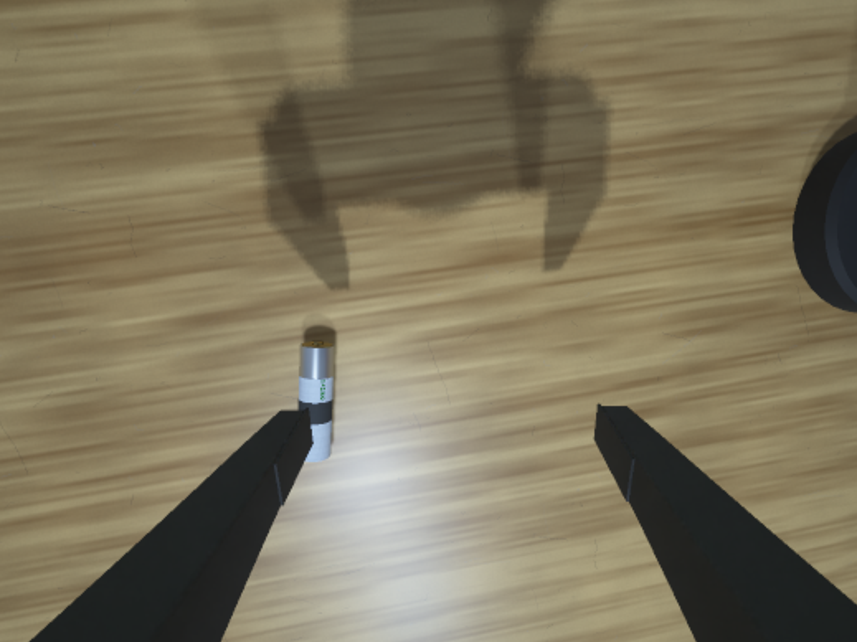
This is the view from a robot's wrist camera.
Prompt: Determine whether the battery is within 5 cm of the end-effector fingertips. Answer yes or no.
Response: no

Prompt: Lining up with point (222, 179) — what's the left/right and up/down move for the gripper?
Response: left: 9.4 cm and up: 6.4 cm

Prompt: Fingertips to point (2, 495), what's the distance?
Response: about 20.8 cm

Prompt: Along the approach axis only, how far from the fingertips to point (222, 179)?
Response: about 8.4 cm

